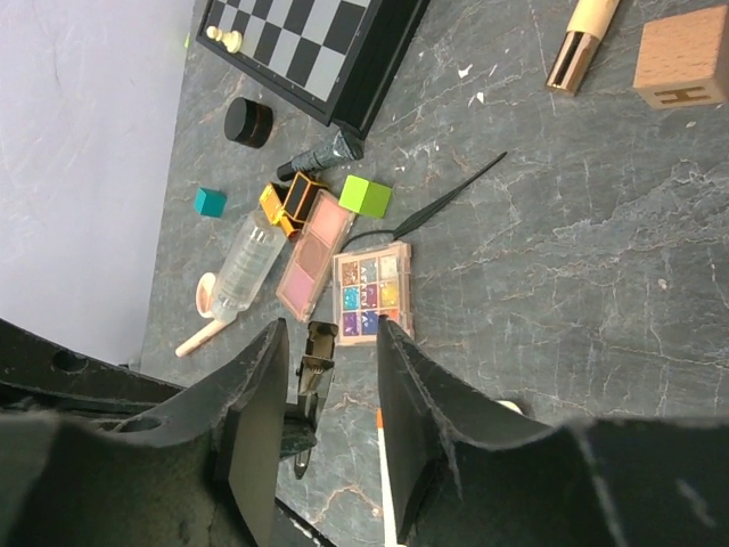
Measure the straight-line distance from the multicolour palette at x=373, y=293 to the grey marbled table at x=654, y=251.
Options: 9.2 cm | 17.9 cm
17.9 cm
Which one's further back, the multicolour palette at x=373, y=293 or the grey marbled table at x=654, y=251?
Options: the grey marbled table | the multicolour palette
the multicolour palette
Give the depth of the green cube at x=365, y=196 relative to the camera.
Options: 17.1 cm | 24.6 cm | 35.4 cm
35.4 cm
For this image, is the wooden-handled brush at x=580, y=39 less than 56 cm away from the camera?
Options: Yes | No
Yes
distance the chessboard at x=311, y=47 and the spot at x=693, y=324
Options: 147.5 cm | 32.7 cm | 69.4 cm | 15.4 cm
32.7 cm
Tell me how far into the scene the pink palette at x=314, y=253 sits, measured from the camera.
Options: 22.7 cm | 41.1 cm
41.1 cm
Give the depth of the chessboard at x=311, y=47 relative to the camera.
Options: 21.3 cm | 39.5 cm
39.5 cm
Tell me how far into the scene the wooden cube at x=689, y=57 sits, measured from the camera.
Options: 21.1 cm | 12.7 cm
21.1 cm
